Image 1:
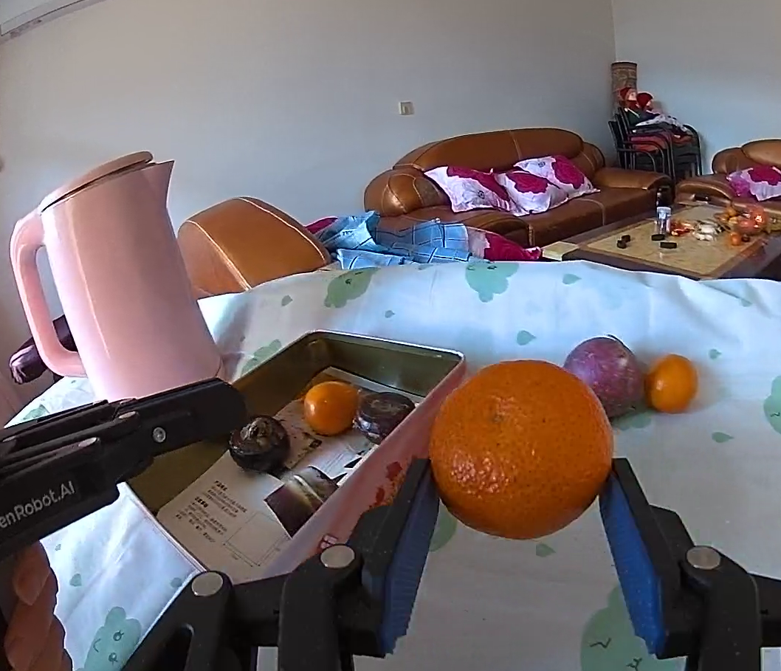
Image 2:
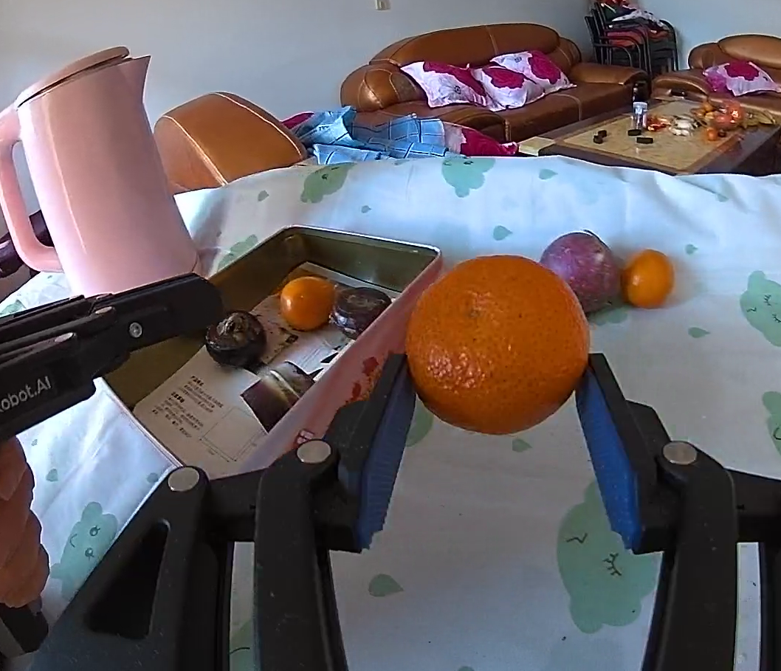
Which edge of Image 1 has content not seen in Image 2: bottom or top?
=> top
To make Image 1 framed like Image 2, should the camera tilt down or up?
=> down
